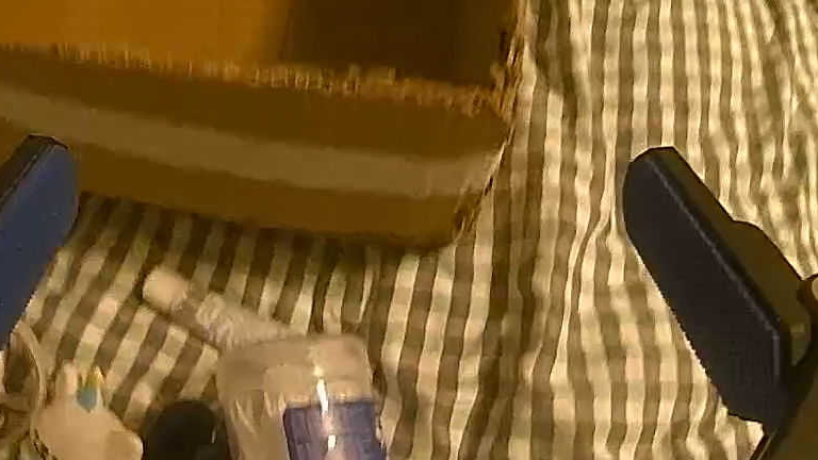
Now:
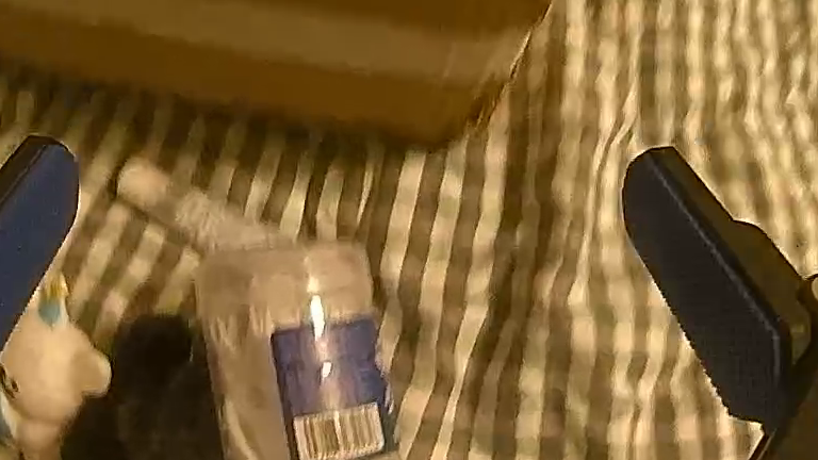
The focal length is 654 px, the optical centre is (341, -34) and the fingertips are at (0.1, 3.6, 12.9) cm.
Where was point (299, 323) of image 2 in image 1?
[307, 402]
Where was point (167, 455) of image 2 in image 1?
out of view
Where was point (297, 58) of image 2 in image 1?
[298, 182]
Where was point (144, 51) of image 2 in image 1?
[162, 177]
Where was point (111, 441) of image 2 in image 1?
out of view
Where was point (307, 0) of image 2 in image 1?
[303, 137]
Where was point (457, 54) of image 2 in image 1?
[434, 177]
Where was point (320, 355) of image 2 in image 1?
[326, 429]
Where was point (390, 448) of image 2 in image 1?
out of view
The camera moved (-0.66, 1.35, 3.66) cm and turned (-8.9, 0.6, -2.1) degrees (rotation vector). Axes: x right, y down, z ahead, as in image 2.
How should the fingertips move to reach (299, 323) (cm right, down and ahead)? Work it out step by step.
Match in image 1: (307, 402)
Lens distortion: too large to triangulate
Estimated depth ≈ 16.7 cm
Right of the camera ≈ -1.2 cm
Down from the camera ≈ 10.2 cm
Offset = (right, down, depth) − fingertips = (-1.2, 10.2, 16.7) − (0.1, 3.6, 12.9) = (-1.3, 6.6, 3.8) cm
If I closed now, would that point be between the fingertips? no
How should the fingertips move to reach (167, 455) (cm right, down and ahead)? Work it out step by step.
Match in image 1: out of view, so can't triangulate
Estimated depth ≈ 17.8 cm
Right of the camera ≈ -6.2 cm
Down from the camera ≈ 17.4 cm
Offset = (right, down, depth) − fingertips = (-6.2, 17.4, 17.8) − (0.1, 3.6, 12.9) = (-6.3, 13.8, 4.9) cm
If I closed now, would that point be between the fingertips? no
